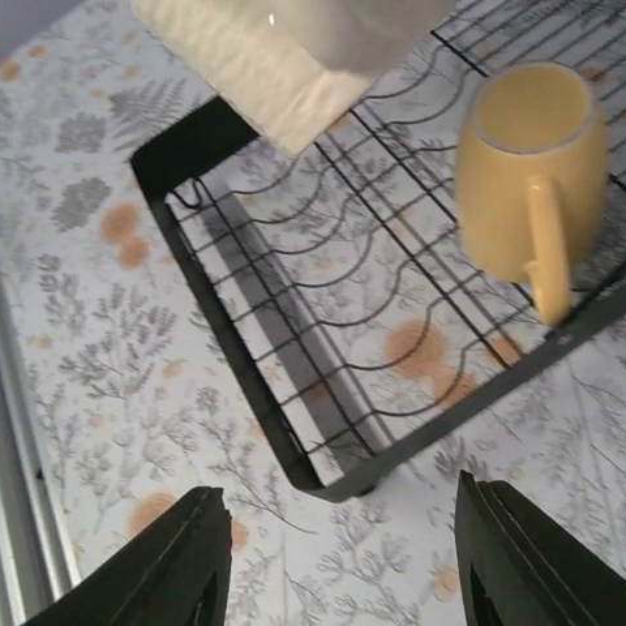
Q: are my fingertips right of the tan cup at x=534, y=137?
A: no
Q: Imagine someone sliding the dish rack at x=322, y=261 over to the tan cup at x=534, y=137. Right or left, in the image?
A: right
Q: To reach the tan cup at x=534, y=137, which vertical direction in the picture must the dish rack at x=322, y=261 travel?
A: up
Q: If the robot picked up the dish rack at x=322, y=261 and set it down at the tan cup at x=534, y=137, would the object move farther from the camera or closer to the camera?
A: closer
